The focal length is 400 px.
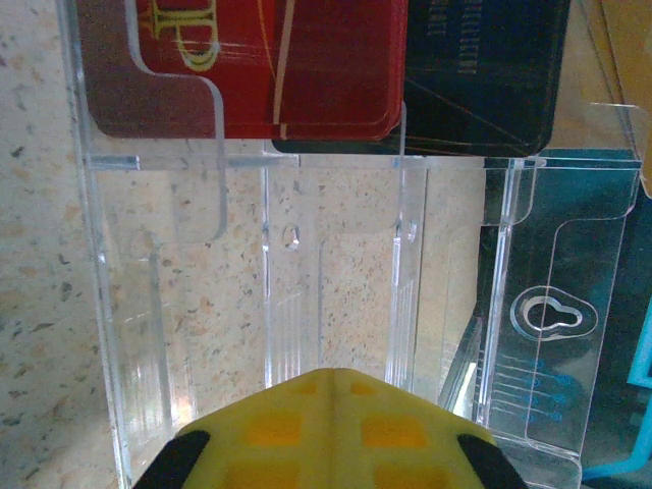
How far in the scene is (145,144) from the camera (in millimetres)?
86

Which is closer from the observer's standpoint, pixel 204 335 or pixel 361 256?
pixel 204 335

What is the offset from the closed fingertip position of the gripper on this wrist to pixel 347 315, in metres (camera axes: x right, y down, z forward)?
(0.009, 0.000, 0.096)

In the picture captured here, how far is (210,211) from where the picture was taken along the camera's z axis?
105 millimetres

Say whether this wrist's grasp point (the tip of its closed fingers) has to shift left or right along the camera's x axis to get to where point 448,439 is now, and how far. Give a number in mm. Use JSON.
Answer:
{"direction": "right", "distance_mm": 18}

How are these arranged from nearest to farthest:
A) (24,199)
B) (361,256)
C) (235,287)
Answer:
1. (24,199)
2. (235,287)
3. (361,256)

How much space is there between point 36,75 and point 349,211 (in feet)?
0.415

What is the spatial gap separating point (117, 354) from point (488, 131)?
9.1 centimetres

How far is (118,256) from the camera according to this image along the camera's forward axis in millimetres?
84

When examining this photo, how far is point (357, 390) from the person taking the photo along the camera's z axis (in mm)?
78

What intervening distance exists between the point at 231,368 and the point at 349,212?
8.7 centimetres

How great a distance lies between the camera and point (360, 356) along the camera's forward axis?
209mm

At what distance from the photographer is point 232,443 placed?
6.1 cm

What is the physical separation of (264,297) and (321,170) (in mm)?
54

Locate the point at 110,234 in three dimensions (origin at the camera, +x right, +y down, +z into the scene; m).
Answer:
(-0.045, -0.002, 0.082)

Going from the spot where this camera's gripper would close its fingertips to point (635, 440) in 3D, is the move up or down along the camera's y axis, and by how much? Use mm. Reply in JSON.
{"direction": "down", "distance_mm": 253}

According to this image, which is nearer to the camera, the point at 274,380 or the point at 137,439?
the point at 137,439

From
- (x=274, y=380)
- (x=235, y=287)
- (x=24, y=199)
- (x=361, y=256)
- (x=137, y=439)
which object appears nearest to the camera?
(x=24, y=199)

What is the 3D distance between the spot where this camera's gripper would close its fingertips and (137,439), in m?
0.048

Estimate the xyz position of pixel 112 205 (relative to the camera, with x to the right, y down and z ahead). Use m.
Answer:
(-0.044, -0.008, 0.081)

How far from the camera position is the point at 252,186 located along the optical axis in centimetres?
11.8

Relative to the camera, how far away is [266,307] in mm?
132

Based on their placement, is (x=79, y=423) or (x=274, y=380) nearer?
(x=79, y=423)

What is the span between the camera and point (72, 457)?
0.081 m

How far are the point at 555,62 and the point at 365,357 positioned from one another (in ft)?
0.563

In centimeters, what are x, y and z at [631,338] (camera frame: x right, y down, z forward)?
(39.5, 12.3, 50.8)
